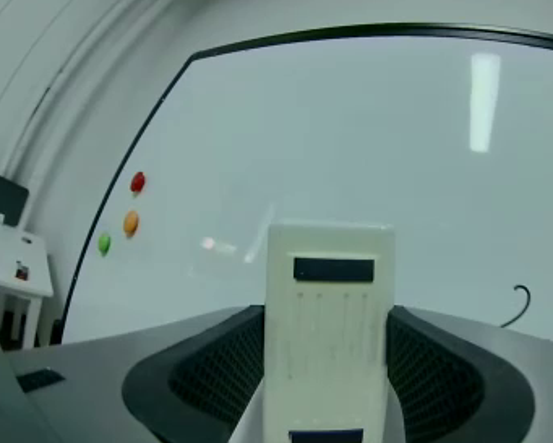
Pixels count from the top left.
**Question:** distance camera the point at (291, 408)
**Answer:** 90 mm.

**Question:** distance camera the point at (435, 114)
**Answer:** 120 mm.

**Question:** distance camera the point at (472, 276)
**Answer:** 91 mm.

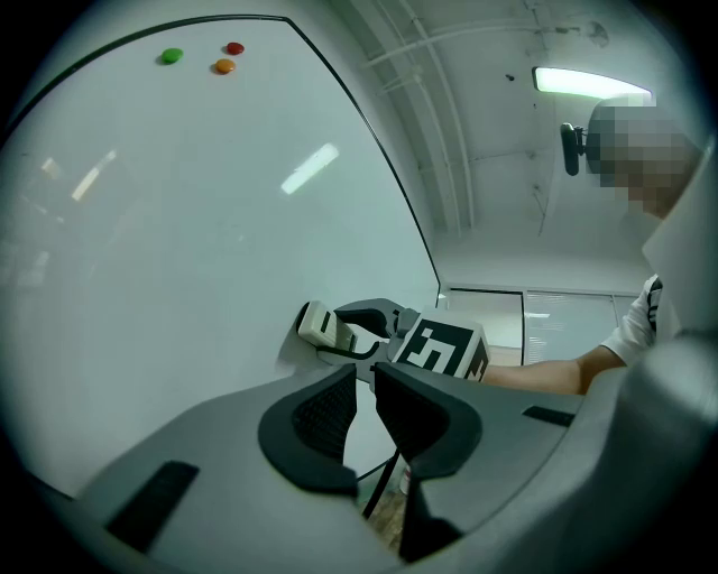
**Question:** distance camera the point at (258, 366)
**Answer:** 169 mm.

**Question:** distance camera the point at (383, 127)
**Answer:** 1074 mm.

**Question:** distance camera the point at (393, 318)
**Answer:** 210 mm.

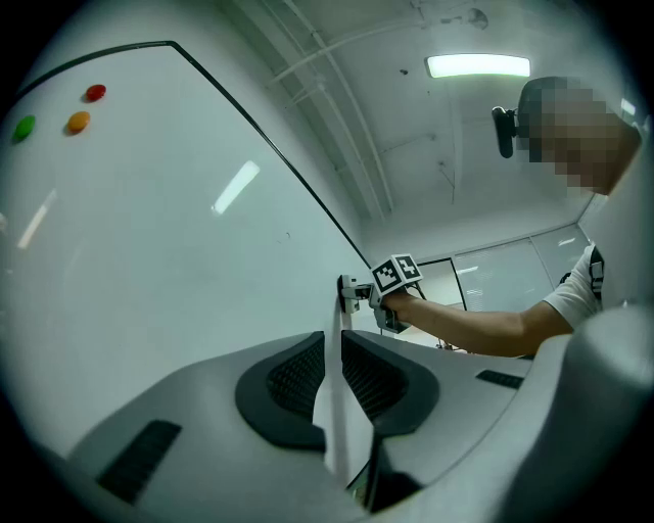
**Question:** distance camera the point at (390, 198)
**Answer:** 2084 mm.

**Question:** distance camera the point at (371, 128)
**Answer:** 1448 mm.

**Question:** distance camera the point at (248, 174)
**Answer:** 226 mm.

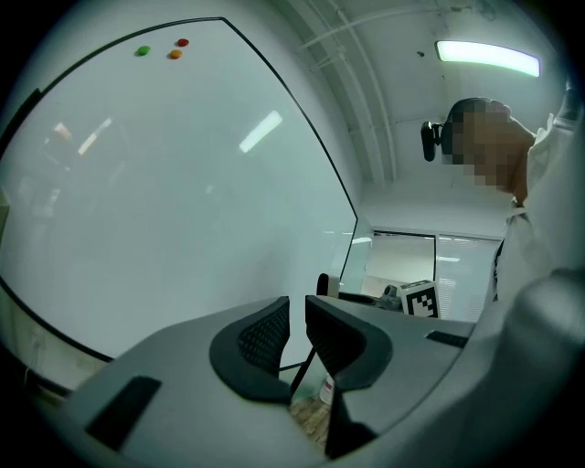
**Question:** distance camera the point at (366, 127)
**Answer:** 1408 mm.

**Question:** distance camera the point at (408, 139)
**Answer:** 1397 mm.

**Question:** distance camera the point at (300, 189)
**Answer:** 411 mm.

